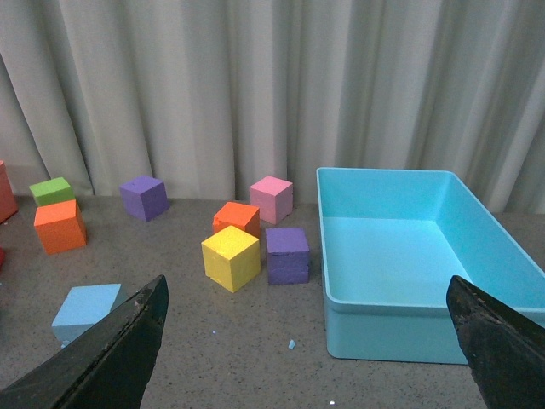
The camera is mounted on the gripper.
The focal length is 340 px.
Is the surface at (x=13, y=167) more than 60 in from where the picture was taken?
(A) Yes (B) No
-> B
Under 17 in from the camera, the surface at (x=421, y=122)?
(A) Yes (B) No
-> B
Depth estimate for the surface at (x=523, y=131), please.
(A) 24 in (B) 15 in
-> A
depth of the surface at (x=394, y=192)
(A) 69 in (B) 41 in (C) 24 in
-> C
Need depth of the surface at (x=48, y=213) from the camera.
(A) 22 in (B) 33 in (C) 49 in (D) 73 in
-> A
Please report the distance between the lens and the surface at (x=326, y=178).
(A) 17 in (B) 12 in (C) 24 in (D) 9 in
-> C
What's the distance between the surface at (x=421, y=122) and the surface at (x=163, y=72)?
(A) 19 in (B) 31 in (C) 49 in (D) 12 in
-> A
